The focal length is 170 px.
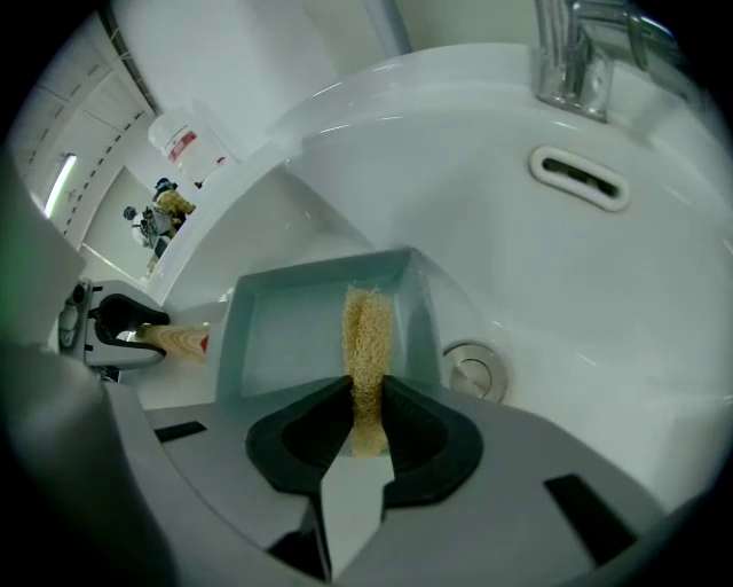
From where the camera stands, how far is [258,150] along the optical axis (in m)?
0.291

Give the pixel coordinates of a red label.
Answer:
[181, 148]

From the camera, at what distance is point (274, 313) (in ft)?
0.609

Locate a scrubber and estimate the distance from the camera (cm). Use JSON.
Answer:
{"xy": [368, 334], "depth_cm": 10.0}

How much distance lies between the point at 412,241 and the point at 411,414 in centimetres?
13.1

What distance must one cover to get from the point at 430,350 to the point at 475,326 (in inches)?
2.12

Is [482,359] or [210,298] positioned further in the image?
[210,298]

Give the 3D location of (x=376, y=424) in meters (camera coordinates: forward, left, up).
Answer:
(0.100, -0.006, -0.089)

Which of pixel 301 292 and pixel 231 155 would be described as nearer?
pixel 301 292

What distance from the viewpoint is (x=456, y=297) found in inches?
5.77

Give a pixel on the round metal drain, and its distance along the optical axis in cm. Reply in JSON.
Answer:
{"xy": [472, 370], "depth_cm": 12.8}

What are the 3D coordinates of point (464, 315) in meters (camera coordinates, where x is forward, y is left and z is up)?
(0.142, -0.087, -0.021)

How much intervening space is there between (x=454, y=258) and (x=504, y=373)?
104 millimetres

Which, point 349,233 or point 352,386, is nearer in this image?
point 352,386

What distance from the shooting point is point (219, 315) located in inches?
7.55

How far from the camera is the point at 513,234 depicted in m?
0.082

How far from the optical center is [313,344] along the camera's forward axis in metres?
0.171

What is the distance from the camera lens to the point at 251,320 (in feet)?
0.599

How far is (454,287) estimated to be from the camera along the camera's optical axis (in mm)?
147
